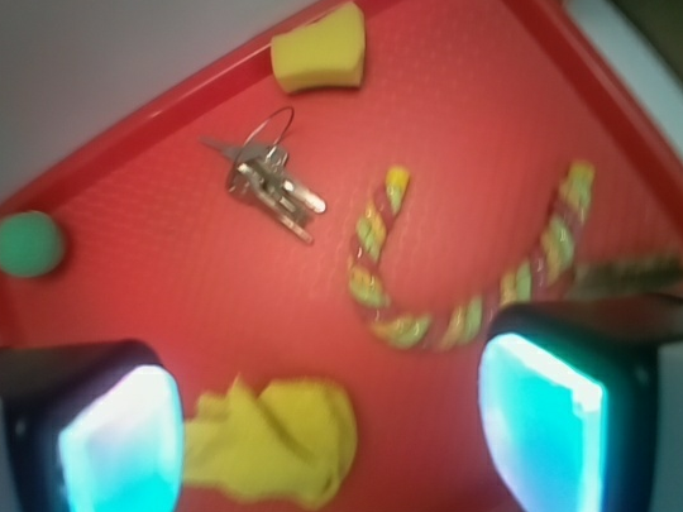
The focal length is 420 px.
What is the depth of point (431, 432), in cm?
21.6
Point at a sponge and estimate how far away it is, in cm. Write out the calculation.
Pixel: (320, 49)
Edges: (271, 51), (364, 43)
Apparent span = √((364 - 271)² + (51 - 43)²) = 93 px
Actual span ≈ 5.3 cm
Depth = focal length × actual span / apparent span = 420 × 5.3 / 93 = 23.9 cm
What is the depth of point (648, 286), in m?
0.204
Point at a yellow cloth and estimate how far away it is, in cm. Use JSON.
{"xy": [275, 439], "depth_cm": 18.2}
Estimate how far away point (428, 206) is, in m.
0.237
